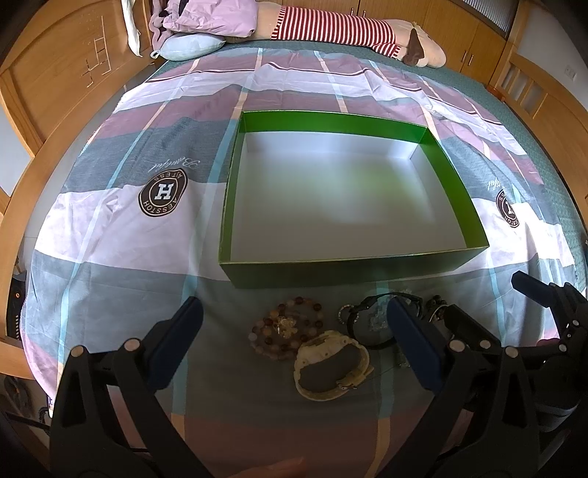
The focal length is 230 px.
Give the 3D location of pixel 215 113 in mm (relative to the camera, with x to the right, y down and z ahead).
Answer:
(-147, -225, 360)

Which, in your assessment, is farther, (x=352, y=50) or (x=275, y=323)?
(x=352, y=50)

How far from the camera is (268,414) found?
160mm

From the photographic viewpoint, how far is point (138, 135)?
33.3cm

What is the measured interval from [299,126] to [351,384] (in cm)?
30.0

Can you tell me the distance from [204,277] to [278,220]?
104 millimetres

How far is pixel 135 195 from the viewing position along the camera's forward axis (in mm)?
265

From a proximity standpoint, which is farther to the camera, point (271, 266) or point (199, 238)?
point (199, 238)

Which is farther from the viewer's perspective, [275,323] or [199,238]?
[199,238]

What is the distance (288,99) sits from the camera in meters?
0.398

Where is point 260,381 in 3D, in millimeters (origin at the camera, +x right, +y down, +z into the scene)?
(-32, 137, 177)

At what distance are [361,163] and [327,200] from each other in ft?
0.300

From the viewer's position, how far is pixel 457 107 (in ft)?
1.639

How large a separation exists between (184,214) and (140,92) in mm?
510

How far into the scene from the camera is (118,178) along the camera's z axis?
280 mm

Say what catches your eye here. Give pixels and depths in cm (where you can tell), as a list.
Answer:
- striped plush toy [349, 33]
- pillow [191, 46]
- cream bangle [330, 367]
- brown bead bracelet [287, 327]
- green box [330, 270]: 18.4 cm
- lilac blanket [209, 16]

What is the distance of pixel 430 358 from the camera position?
6.2 centimetres

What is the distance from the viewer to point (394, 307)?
99mm
